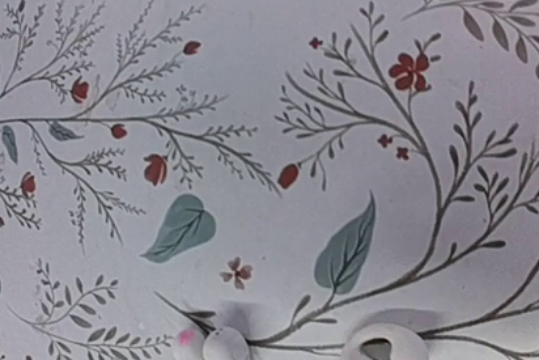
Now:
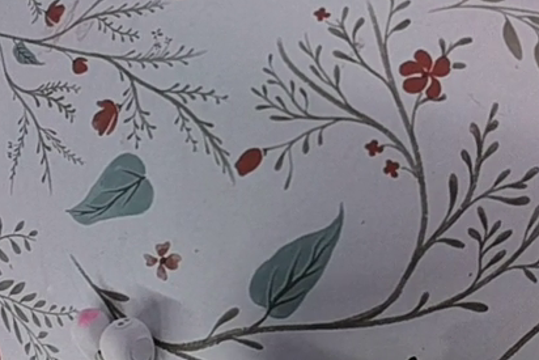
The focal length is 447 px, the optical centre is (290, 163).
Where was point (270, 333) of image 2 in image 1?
[339, 307]
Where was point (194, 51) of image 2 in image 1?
[218, 97]
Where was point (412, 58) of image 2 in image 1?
[397, 61]
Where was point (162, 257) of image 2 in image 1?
[236, 271]
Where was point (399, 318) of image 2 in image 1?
[438, 268]
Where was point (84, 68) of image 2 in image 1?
[123, 133]
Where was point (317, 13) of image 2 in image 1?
[311, 43]
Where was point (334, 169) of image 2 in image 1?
[358, 165]
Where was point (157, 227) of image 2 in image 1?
[225, 247]
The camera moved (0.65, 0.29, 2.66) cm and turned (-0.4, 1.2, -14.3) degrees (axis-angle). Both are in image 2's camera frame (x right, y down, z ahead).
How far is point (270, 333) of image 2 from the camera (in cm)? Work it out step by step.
Match in image 1: (339, 307)
Lens distortion: too large to triangulate
Depth: about 11.0 cm
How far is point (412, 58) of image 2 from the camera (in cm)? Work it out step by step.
Match in image 1: (397, 61)
Lens distortion: too large to triangulate
Depth: about 10.9 cm
